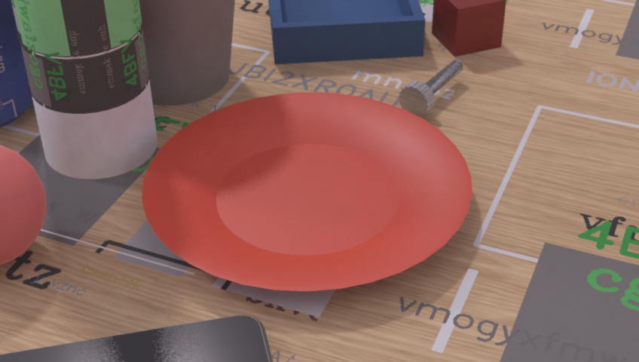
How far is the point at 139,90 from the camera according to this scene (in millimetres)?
507

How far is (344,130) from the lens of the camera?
1.760 feet

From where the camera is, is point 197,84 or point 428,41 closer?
point 197,84

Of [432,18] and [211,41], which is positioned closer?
[211,41]

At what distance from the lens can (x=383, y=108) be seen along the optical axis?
0.54m

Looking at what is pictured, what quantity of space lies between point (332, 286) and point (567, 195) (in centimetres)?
14.3

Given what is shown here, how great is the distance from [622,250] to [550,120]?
0.11 m

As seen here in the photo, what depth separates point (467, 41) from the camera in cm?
61.1

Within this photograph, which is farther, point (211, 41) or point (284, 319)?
point (211, 41)

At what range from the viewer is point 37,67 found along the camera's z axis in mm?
486

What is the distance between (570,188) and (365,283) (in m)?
0.14

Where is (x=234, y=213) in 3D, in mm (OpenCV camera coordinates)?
(-41, 16, 488)

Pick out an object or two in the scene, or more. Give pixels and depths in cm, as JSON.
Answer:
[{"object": "bolt", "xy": [423, 93], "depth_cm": 54.9}]

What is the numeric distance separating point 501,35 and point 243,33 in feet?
0.53

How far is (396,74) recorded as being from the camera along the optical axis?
0.60m

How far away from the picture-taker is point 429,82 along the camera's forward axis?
0.57 m

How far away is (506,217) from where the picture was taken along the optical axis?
489 millimetres

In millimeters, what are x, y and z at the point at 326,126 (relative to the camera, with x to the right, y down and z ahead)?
(4, -29, 539)
